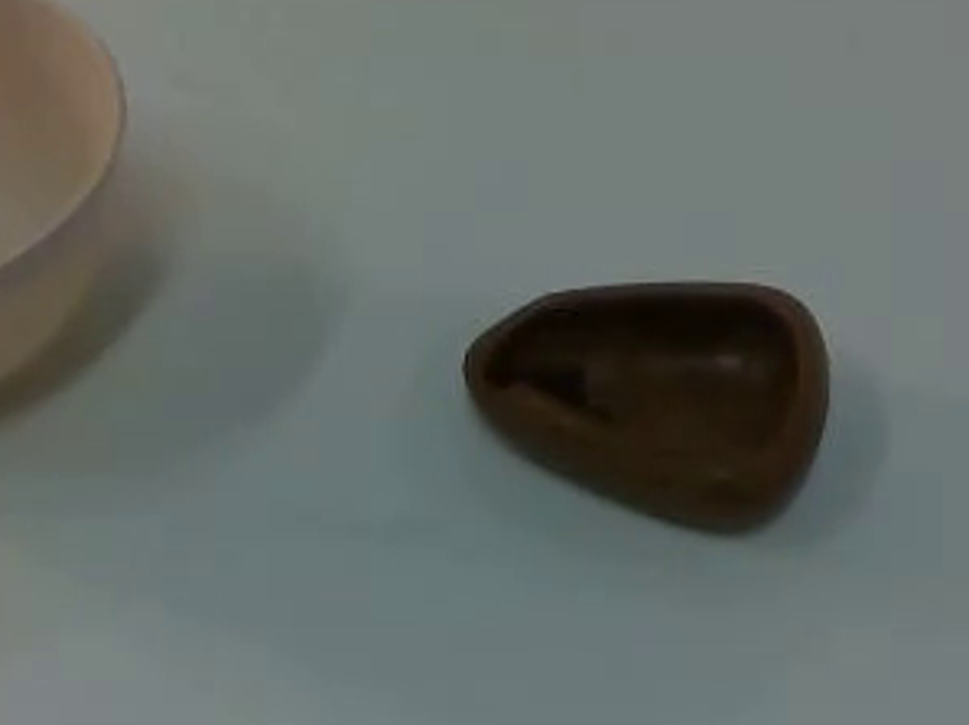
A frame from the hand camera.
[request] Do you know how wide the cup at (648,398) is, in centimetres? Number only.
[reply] 8.9
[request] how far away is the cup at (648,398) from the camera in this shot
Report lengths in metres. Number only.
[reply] 0.523
